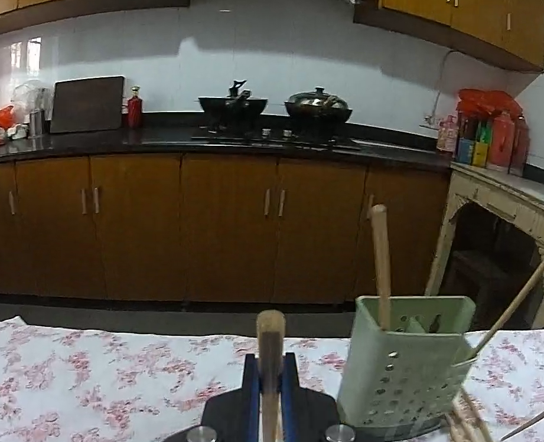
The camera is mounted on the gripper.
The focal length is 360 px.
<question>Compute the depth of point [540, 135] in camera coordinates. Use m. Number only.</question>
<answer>1.70</answer>
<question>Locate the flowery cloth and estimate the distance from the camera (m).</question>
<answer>[64, 411], 0.30 meters</answer>
